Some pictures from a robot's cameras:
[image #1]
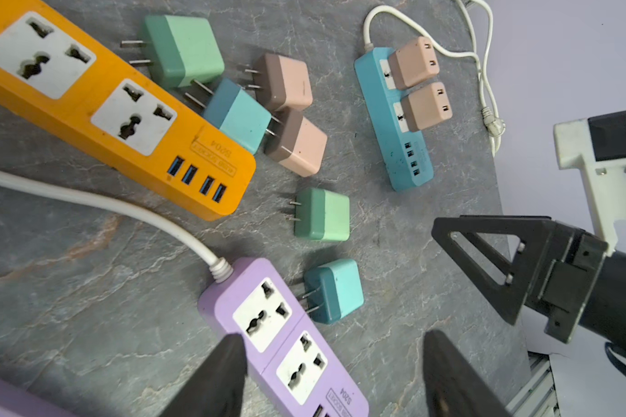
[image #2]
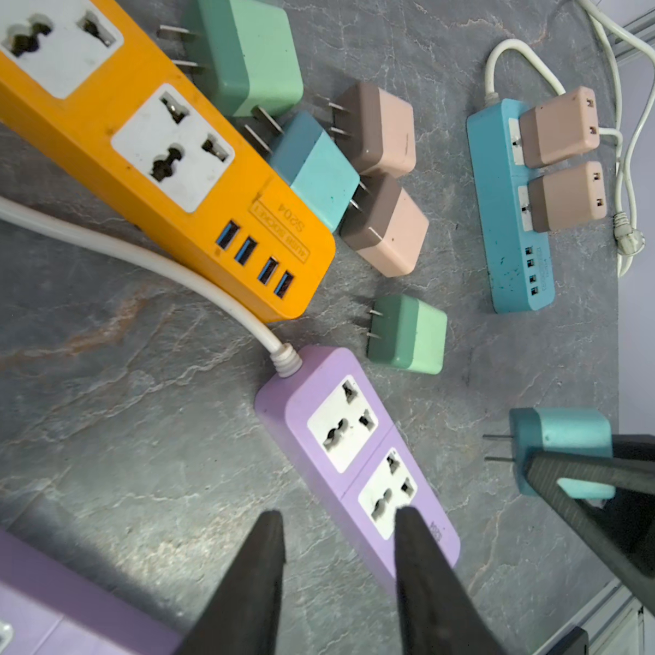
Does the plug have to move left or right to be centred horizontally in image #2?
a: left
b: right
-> a
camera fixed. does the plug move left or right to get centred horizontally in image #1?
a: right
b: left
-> a
